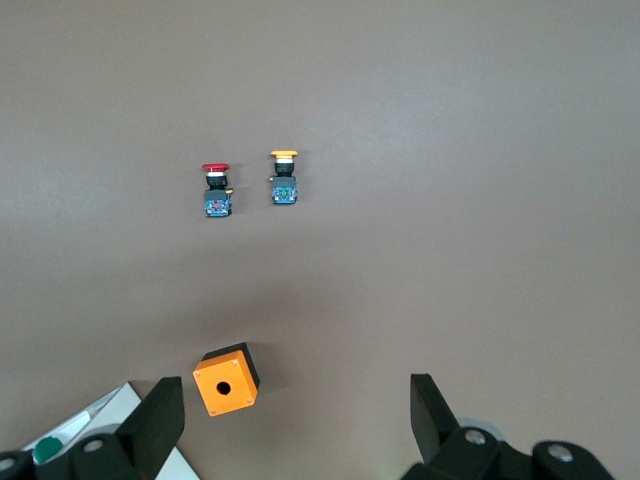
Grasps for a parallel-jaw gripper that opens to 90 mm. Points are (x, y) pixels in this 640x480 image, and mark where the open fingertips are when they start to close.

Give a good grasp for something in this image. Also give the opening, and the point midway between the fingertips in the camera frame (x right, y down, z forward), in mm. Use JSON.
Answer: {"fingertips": [[201, 190], [240, 190]], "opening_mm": 59, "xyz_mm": [-153, -77, 583]}

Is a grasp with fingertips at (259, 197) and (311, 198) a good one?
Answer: Yes

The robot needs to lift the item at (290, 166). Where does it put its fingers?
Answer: [[266, 178], [302, 178]]

